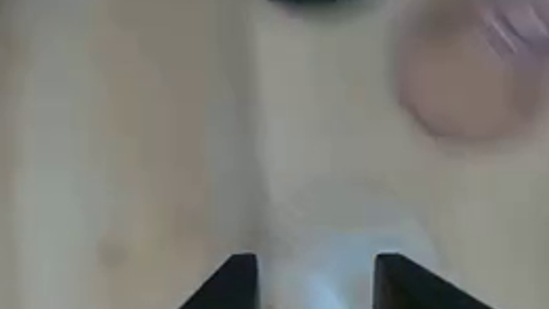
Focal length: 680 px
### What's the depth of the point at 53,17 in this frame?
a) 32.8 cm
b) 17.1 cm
a) 32.8 cm

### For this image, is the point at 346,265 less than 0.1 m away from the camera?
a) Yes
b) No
b) No

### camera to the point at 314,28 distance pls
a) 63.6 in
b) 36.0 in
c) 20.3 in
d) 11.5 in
d) 11.5 in

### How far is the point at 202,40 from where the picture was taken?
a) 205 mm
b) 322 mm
b) 322 mm

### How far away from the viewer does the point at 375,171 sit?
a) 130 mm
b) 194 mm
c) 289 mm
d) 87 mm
c) 289 mm

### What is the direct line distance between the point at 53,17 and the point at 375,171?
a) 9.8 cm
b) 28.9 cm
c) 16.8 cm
c) 16.8 cm

